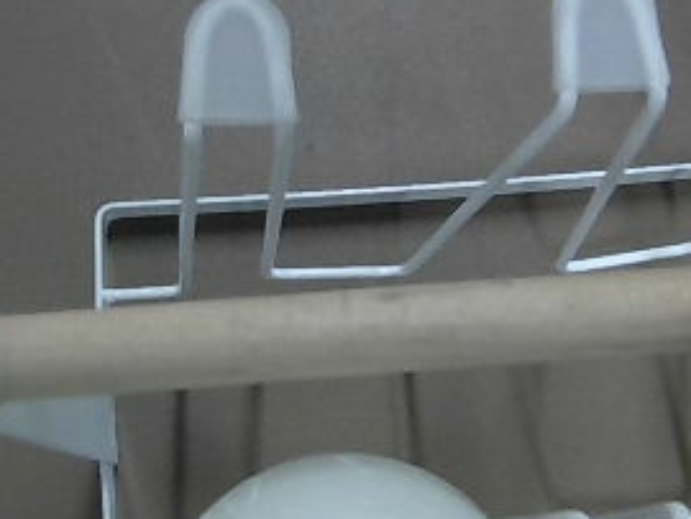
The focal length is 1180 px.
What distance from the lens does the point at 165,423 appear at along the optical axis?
0.35 metres

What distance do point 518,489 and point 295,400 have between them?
2.76 inches

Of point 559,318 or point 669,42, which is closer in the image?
point 559,318

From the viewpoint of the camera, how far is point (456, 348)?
0.18 meters

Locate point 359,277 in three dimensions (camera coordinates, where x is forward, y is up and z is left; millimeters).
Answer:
(360, -5, -4)

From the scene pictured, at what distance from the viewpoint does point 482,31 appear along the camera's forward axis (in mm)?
380

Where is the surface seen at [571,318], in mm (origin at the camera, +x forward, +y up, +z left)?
(184, -9, -35)

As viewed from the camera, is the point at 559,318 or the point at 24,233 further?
the point at 24,233

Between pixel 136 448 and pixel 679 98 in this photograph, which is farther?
pixel 679 98

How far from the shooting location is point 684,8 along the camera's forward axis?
1.263ft

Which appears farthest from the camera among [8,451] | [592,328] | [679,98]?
[679,98]

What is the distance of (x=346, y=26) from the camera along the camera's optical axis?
14.89 inches

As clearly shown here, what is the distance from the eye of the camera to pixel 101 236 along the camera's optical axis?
1.179 ft

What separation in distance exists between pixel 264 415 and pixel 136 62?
11.9 cm

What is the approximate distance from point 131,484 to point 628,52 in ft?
0.66

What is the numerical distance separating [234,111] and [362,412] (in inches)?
6.42

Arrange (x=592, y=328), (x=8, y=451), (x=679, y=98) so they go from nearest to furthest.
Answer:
(x=592, y=328)
(x=8, y=451)
(x=679, y=98)

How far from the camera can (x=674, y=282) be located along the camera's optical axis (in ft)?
0.62

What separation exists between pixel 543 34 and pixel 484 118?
0.04 m

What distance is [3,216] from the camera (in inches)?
14.20

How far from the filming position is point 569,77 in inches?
8.40

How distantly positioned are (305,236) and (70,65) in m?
0.09

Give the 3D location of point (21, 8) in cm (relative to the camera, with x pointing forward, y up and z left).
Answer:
(37.5, 8.1, 10.4)
